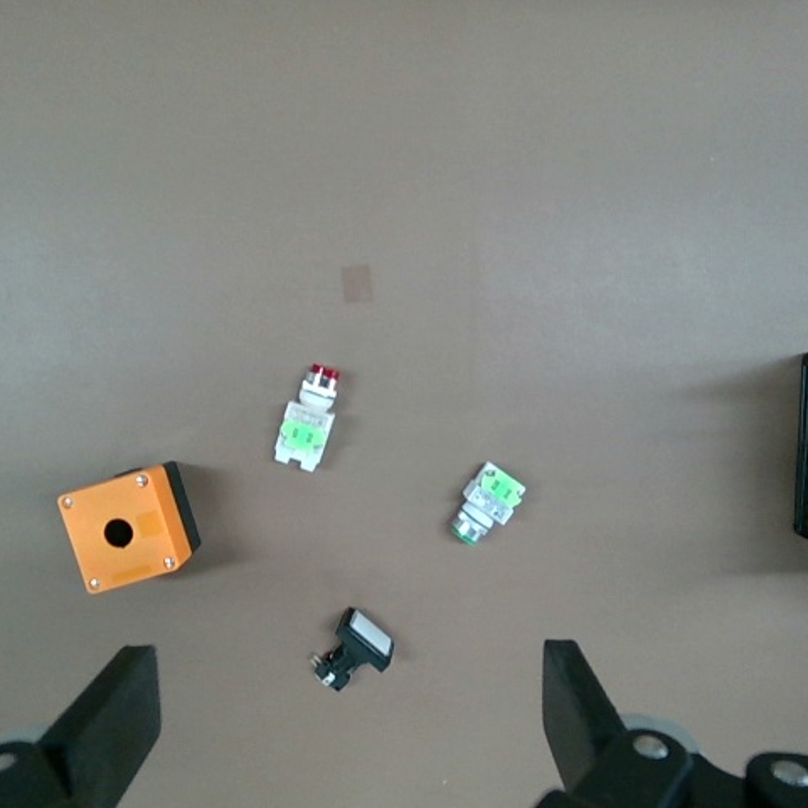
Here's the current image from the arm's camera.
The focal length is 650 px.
Can you tell me the distance from the gripper's fingers to the orange box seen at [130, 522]?
A: 360 mm
B: 704 mm
Answer: A
